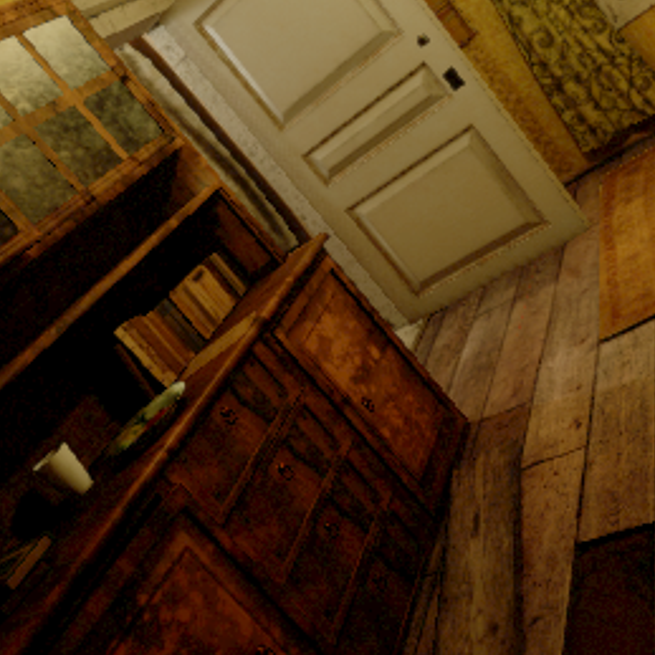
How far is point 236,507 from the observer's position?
2.16 m

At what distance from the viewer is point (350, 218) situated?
13.9 feet

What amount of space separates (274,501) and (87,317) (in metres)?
0.93

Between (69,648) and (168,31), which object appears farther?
(168,31)

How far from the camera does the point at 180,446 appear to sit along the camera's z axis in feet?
6.99

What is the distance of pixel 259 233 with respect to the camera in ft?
9.80

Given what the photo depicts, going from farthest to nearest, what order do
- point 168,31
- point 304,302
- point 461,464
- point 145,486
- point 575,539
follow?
point 168,31 > point 461,464 > point 304,302 > point 575,539 > point 145,486

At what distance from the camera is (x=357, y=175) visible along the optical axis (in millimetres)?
4088

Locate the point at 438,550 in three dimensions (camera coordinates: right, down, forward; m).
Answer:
(0.36, 0.71, 2.69)

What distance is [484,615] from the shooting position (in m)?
2.23

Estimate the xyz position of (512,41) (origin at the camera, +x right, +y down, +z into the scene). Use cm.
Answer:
(99, -156, 430)

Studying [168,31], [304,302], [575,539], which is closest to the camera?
[575,539]

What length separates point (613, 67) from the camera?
4087 millimetres

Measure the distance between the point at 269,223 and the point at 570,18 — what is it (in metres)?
2.26

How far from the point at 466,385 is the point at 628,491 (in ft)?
4.09

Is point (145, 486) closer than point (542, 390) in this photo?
Yes

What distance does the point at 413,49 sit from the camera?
11.9 feet

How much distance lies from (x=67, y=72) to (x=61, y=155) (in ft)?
1.17

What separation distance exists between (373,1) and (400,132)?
2.07 ft

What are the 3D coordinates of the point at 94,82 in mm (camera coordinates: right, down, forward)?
(-791, -838, 2664)

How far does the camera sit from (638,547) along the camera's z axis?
7.04 ft

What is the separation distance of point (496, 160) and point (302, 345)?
1.69 metres

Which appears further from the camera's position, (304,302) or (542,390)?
(542,390)
